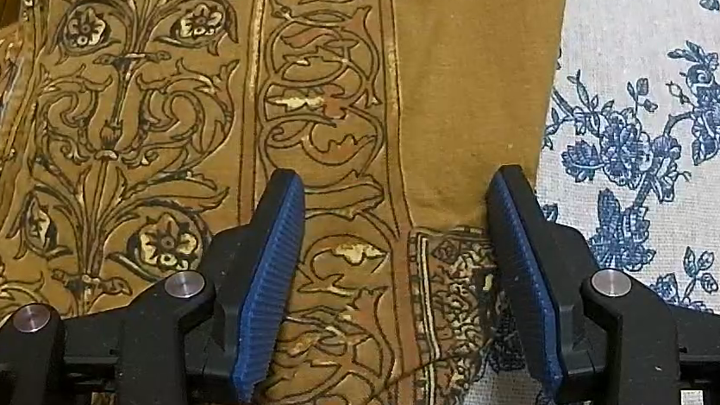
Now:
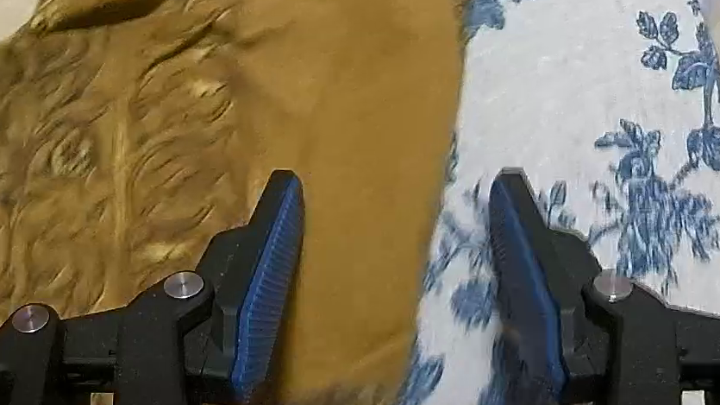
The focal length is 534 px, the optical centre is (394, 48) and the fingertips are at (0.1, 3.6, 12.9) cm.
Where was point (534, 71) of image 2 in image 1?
[617, 0]
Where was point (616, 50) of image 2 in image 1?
out of view
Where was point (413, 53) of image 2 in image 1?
out of view
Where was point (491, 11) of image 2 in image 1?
out of view
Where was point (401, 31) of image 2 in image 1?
out of view
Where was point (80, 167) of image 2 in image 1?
[209, 33]
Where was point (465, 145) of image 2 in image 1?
[567, 44]
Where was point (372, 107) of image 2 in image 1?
[495, 2]
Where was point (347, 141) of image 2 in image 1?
[474, 26]
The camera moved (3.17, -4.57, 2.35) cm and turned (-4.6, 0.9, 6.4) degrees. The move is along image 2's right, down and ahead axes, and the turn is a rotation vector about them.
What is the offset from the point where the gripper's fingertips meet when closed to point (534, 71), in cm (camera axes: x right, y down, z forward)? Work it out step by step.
Same point in image 1: (617, 0)
Lens distortion: noticeable, but triangulation still works here
With the camera's turn undone = (617, 0) rotated by (4.6, -0.9, -6.4) degrees = (601, -67)
Shift in y = -67 - 71 = -138 px
Pixels from centre = -67 - 48 = -115 px
Depth = (focal length * move down - pixels from centre * move ahead) / shift = (534 * (-4.57) - (-115) * 2.35) / (-138) = (-2440.38 - (-270.25)) / (-138) = -2170.13 / (-138) = 15.7 cm
Right of the camera = (x - centre x) * depth / focal length = (534 - 394) * 15.7 / 534 = 4.1 cm
Down from the camera = (y - centre y) * depth / focal length = (71 - 48) * 15.7 / 534 = 0.7 cm
Offset = (right, down, depth) - fingertips = (4.1, 0.7, 15.7) - (0.1, 3.6, 12.9) = (4.0, -2.9, 2.8) cm
Would closing now pinch that exact spot? no
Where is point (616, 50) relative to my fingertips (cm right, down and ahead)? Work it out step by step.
Same point in image 1: out of view, so can't triangulate
Depth ≈ 14.9 cm
Right of the camera ≈ 6.6 cm
Down from the camera ≈ 0.0 cm
Offset = (right, down, depth) - fingertips = (6.6, 0.0, 14.9) - (0.1, 3.6, 12.9) = (6.5, -3.6, 2.0) cm
Would closing now pinch that exact spot? no
